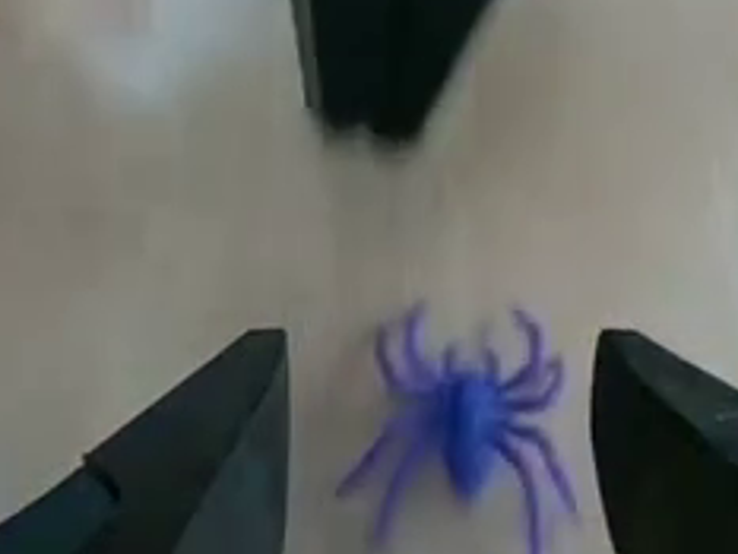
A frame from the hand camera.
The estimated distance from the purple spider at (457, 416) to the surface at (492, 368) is 0.8 cm.
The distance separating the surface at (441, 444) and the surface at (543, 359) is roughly 1.8 cm.
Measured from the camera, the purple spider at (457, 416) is 12.8 cm away.
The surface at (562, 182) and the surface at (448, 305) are 2.6 cm apart.
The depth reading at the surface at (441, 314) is 13.4 cm.
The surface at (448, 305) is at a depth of 13.5 cm.
